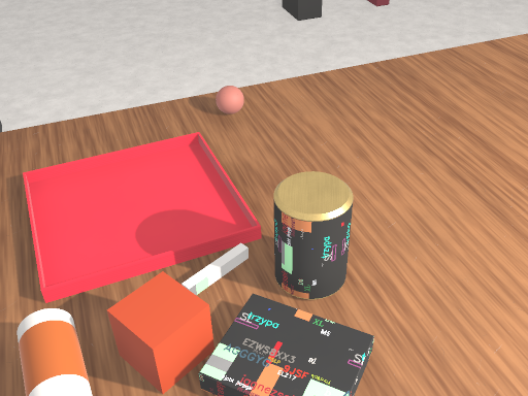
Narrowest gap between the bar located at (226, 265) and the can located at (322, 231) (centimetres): 3.4 cm
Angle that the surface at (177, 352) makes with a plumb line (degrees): 0 deg
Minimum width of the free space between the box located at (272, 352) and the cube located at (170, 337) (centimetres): 1.0 cm
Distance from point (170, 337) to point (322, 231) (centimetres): 16.0 cm
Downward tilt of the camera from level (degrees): 38 deg
